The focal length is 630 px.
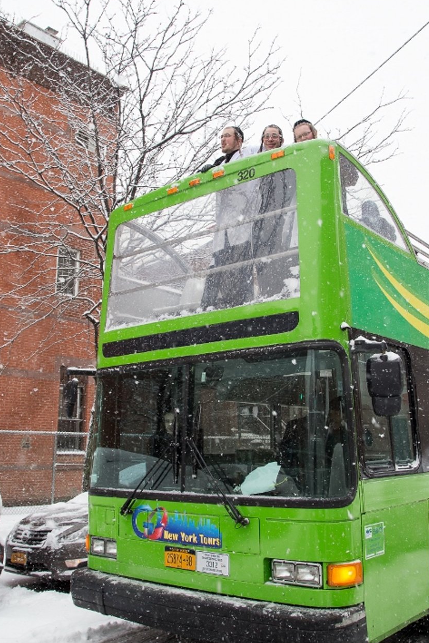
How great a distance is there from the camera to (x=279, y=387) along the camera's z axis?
4192 mm

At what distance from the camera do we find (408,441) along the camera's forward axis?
4.92 meters

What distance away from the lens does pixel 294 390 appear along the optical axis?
4.12 m

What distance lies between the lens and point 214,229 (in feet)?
16.5

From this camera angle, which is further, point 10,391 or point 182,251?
point 10,391

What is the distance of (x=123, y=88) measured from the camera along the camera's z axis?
39.9ft

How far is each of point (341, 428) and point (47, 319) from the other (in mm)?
14363

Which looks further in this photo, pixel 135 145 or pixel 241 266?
pixel 135 145

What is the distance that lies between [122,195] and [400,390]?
8619 mm

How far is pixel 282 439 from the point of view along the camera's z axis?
4.11 meters

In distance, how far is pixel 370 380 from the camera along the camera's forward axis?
409 centimetres

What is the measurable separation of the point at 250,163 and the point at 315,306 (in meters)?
1.41

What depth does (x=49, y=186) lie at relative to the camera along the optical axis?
1145cm

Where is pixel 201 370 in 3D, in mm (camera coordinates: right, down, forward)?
(-97, 364, 4673)

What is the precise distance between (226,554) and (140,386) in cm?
149

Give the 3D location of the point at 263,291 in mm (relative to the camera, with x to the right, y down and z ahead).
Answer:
(355, -220, 4473)

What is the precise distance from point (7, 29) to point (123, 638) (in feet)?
44.2

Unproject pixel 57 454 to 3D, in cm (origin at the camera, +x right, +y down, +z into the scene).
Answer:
(-392, 330, 1576)

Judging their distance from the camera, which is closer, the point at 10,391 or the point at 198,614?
the point at 198,614

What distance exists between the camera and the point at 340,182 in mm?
4500

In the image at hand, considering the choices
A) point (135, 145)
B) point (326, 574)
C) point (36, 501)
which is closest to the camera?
point (326, 574)

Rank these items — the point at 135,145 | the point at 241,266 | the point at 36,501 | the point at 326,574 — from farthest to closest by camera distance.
1. the point at 36,501
2. the point at 135,145
3. the point at 241,266
4. the point at 326,574

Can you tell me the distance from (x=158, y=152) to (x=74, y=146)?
1.63 m
